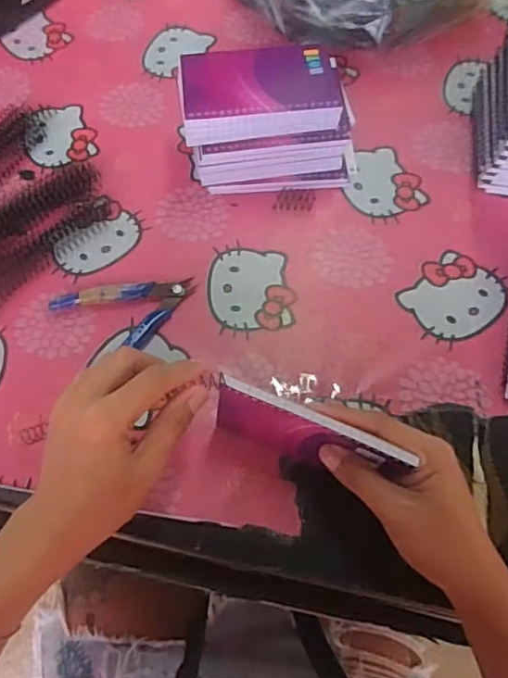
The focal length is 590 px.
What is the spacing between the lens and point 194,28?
0.638m

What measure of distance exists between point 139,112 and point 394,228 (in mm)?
282

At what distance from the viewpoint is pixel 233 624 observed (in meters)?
0.608

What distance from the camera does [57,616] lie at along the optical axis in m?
0.587

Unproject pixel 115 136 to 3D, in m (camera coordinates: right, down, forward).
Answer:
(-0.141, -0.207, 0.569)

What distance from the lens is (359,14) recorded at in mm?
581

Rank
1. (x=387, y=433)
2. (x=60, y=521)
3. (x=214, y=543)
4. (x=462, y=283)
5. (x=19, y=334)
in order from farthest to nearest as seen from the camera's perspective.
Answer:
(x=462, y=283), (x=19, y=334), (x=214, y=543), (x=387, y=433), (x=60, y=521)

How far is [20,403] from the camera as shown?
1.498 feet

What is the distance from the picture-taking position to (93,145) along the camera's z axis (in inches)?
22.15

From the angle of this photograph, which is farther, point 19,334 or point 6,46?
point 6,46

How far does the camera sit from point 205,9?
64.7 centimetres

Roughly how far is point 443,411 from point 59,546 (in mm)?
301

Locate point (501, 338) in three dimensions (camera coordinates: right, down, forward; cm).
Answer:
(19.8, -0.3, 50.3)

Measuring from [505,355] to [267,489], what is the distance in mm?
220

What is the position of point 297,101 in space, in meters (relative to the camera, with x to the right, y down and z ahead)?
(0.035, -0.201, 0.485)

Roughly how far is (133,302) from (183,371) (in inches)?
5.63

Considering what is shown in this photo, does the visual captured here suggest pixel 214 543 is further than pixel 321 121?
No

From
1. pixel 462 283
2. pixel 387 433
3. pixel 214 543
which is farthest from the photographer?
pixel 462 283

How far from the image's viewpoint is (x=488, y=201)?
56.1cm

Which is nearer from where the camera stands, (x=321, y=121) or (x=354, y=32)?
(x=321, y=121)

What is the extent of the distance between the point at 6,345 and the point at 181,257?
16.9 cm

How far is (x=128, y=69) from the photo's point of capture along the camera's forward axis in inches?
24.03

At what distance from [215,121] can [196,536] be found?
33.1 centimetres
